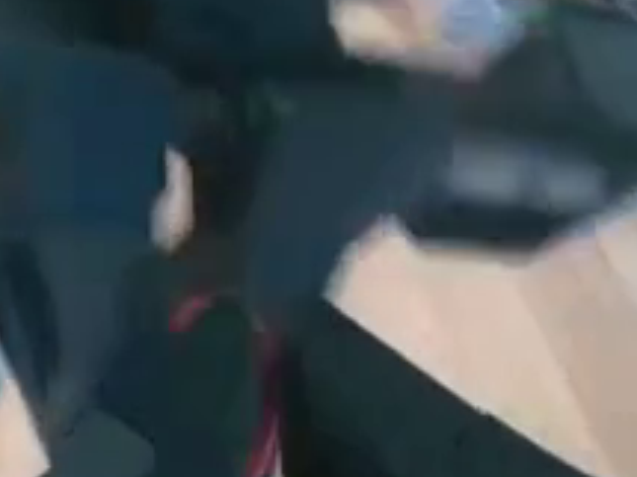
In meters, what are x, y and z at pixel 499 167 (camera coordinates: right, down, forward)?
(0.030, -0.013, 0.173)

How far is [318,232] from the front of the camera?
13.6 centimetres

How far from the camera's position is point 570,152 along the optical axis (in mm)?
170

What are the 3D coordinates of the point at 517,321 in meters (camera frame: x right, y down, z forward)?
(0.085, 0.036, 0.449)

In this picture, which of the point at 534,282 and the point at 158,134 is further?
the point at 534,282

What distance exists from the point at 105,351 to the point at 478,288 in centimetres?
34.7

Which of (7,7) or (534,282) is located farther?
(534,282)

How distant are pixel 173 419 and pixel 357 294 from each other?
36.8 centimetres

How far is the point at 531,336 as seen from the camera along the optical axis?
1.459ft

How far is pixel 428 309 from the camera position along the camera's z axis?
17.49 inches

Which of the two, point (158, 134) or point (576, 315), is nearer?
point (158, 134)

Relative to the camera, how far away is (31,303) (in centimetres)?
13.1

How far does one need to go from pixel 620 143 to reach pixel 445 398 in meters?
0.094

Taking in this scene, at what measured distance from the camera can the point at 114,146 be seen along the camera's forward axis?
12.4 cm

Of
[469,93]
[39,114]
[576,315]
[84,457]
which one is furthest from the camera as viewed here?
[576,315]

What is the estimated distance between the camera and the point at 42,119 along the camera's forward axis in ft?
0.393

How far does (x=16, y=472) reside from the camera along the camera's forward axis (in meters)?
0.348

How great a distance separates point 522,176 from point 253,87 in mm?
56

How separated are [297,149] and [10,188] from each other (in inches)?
1.56

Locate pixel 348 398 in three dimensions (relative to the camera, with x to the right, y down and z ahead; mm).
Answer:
(2, 13, 82)

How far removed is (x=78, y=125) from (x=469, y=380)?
1.053ft

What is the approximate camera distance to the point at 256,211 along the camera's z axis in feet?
0.433

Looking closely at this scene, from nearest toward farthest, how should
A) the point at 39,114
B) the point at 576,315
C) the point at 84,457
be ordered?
the point at 84,457, the point at 39,114, the point at 576,315
